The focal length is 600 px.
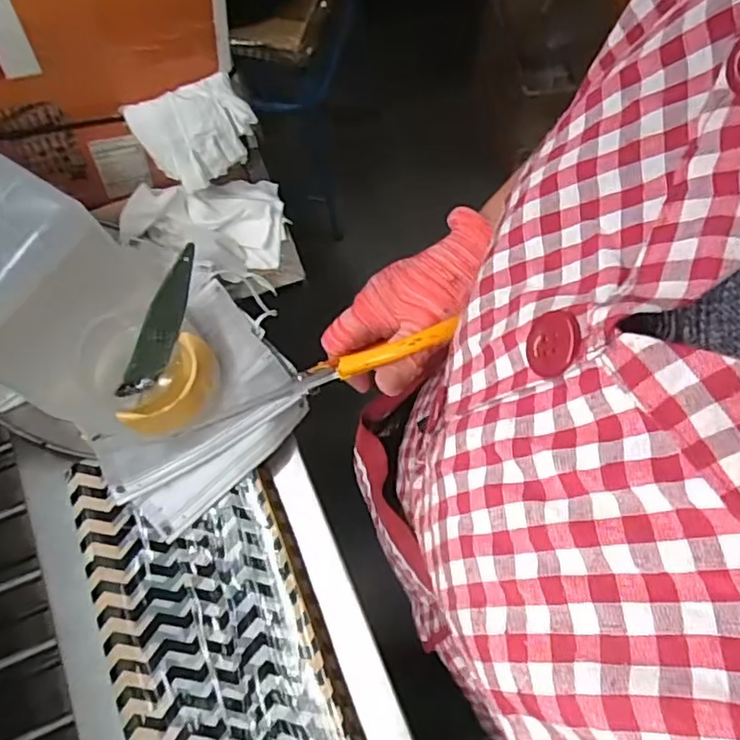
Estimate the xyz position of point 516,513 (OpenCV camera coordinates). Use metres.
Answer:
(0.050, 0.048, 0.203)

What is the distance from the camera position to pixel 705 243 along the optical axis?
0.193 meters

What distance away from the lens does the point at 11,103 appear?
0.473 m

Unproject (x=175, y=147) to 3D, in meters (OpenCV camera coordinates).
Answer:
(-0.171, -0.195, 0.526)

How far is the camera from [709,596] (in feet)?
0.516

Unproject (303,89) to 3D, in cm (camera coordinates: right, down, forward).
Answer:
(-12.7, -53.5, 114.5)

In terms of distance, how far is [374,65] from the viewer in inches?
50.69

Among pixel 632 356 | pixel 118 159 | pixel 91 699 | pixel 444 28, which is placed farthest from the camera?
pixel 444 28

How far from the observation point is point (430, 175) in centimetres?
147.5

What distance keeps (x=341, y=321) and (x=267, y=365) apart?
15.5cm

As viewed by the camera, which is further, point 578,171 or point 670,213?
point 578,171

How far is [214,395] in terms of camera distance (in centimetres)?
50.2

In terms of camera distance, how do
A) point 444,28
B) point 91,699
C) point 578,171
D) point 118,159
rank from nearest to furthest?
point 578,171, point 91,699, point 118,159, point 444,28

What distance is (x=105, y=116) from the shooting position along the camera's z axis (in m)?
0.519

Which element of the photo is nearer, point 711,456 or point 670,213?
point 711,456

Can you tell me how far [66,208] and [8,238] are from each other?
4.1 cm

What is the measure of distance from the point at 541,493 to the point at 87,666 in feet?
1.397

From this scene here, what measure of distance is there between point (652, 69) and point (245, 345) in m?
0.372

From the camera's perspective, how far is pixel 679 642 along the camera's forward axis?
0.155 meters

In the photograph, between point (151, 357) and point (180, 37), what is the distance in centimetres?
26.0

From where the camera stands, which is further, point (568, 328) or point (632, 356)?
point (568, 328)

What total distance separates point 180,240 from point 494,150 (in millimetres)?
1152

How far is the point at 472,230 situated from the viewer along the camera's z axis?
36.4 centimetres
